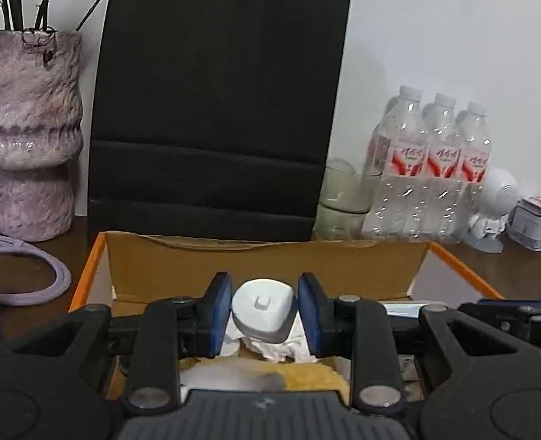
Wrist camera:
Q: Determine whether the spot at (123, 179) is positioned at a distance of less than 50 centimeters from the camera. Yes or no?
A: Yes
Q: Of the spot at (352, 65) and the spot at (192, 211), which lies nearer to the camera?
A: spot at (192, 211)
Q: The spot at (272, 137) and the spot at (513, 346): which is further from the camera?
A: spot at (272, 137)
